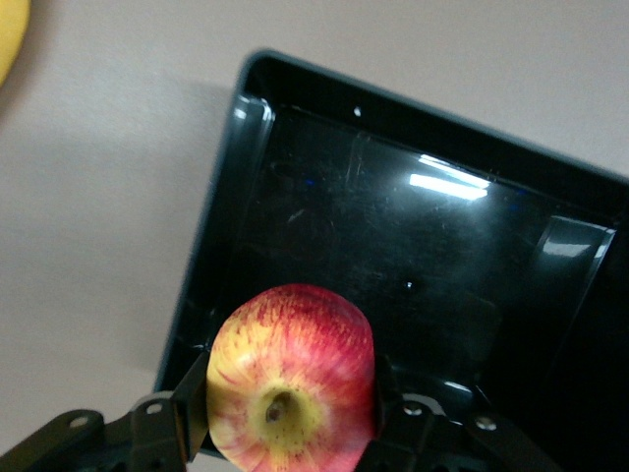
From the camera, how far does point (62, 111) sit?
0.297 m

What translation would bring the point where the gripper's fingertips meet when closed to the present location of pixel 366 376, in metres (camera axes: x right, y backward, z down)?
(0.027, 0.032, -0.015)

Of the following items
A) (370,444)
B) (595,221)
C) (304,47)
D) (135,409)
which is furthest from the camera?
(595,221)

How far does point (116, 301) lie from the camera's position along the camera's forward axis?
0.326m

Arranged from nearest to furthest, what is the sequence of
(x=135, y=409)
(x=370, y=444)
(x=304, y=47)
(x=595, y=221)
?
(x=370, y=444), (x=135, y=409), (x=304, y=47), (x=595, y=221)

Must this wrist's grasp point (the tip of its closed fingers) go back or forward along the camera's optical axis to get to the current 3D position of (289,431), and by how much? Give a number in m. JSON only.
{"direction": "back", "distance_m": 0.033}

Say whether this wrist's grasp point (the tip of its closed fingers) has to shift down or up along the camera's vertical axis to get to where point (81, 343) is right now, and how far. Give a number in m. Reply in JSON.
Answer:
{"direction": "down", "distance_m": 0.029}

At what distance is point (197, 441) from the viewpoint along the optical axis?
13.3 cm

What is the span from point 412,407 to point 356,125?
0.223 metres

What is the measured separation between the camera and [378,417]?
5.12 inches

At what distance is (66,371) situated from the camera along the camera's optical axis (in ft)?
1.106

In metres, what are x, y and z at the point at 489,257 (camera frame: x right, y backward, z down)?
(0.145, -0.320, 0.014)

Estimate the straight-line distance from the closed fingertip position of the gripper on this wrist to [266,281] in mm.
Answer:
163

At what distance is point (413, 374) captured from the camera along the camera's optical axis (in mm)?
339

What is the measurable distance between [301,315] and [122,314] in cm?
25.6

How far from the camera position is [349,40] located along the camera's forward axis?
29.0 centimetres

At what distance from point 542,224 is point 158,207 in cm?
31.8

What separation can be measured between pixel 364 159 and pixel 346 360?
205mm

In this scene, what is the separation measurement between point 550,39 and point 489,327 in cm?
23.7

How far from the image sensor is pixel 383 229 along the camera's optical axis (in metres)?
0.314

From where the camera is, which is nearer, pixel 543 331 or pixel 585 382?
pixel 585 382

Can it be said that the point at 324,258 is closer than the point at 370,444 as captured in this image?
No

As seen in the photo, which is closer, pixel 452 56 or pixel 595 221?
pixel 452 56

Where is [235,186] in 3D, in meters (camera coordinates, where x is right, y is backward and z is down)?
(-0.056, -0.259, -0.037)

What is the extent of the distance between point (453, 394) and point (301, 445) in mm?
259

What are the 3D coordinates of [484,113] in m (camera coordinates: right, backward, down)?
(0.132, -0.301, -0.101)

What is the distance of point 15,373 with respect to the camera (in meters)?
0.337
